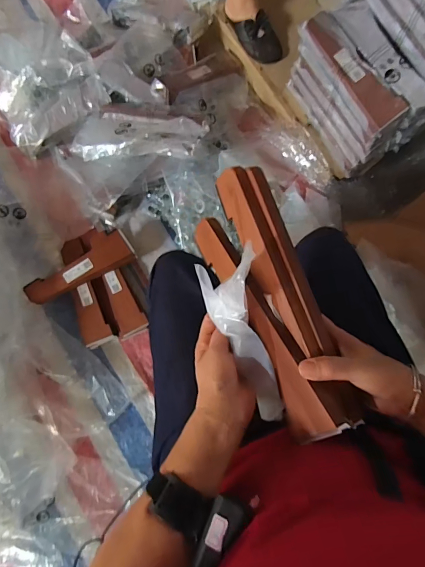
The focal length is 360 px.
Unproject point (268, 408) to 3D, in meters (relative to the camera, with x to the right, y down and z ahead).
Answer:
(0.069, 0.154, 0.448)

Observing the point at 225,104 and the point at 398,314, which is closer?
the point at 398,314

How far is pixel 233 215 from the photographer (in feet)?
1.453

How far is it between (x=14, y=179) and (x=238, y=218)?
0.907m

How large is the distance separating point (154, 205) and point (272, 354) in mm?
751

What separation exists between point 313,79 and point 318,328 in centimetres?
74.7

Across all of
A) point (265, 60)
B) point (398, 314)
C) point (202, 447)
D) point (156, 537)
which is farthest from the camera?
point (265, 60)

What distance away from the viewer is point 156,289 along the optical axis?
58.6 centimetres

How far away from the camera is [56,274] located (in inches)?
38.44

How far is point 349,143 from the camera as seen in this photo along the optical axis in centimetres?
89.0

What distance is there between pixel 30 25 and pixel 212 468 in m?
1.315

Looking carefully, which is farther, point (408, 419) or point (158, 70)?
point (158, 70)

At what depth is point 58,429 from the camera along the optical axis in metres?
0.957

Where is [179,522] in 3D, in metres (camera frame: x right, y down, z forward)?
(-0.030, 0.217, 0.331)

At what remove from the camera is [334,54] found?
0.783 m

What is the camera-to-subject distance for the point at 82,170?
100.0 cm

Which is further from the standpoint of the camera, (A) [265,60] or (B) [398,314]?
(A) [265,60]

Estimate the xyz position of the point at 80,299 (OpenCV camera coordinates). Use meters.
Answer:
(-0.356, 0.043, 0.982)

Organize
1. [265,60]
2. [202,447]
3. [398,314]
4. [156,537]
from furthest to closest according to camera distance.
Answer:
[265,60] > [398,314] > [202,447] > [156,537]

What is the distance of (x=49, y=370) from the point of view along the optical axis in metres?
0.959

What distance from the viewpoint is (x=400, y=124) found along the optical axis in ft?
2.697

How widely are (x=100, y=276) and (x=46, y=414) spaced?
0.391 m

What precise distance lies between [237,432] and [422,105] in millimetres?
792
